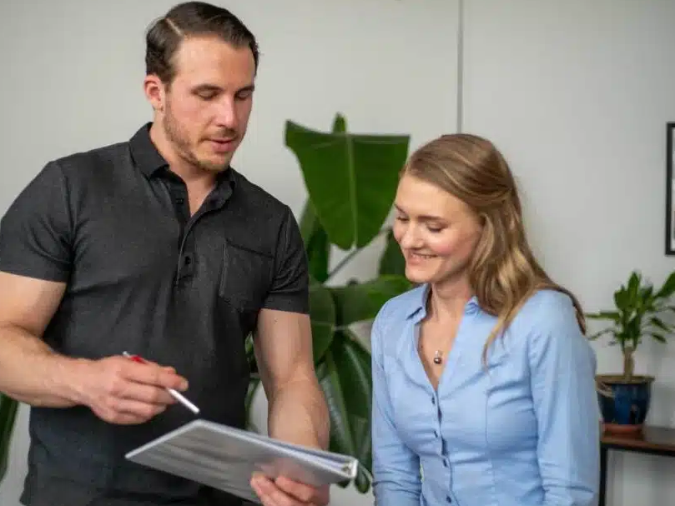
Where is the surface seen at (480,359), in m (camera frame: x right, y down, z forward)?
(0.24, 0.18, 1.84)

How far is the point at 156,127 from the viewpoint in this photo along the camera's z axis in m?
2.04

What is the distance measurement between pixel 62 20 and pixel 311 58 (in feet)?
3.39

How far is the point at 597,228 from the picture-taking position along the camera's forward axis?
454 cm

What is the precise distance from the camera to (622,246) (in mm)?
4483

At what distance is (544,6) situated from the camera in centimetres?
460

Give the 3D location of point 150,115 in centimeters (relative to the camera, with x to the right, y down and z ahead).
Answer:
(-77, -57, 441)

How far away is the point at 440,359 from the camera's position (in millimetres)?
1927

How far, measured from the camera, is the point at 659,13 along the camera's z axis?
438 centimetres

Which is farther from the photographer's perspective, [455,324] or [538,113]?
[538,113]

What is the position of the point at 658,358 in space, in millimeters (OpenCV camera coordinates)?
(1310, 429, 4423)

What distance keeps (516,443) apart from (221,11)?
95 centimetres

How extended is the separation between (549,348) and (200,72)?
785 mm

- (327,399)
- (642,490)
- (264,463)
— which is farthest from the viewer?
(642,490)

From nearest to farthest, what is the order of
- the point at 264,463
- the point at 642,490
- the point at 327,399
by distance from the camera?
the point at 264,463 → the point at 327,399 → the point at 642,490

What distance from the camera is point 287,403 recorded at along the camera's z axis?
2017 millimetres

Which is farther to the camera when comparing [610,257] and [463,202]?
[610,257]

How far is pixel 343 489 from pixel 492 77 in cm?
190

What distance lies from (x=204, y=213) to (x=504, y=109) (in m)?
2.92

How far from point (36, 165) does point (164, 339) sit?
2.69 m

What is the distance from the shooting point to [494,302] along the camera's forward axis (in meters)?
1.86

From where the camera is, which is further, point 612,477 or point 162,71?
point 612,477

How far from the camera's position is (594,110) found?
452 cm
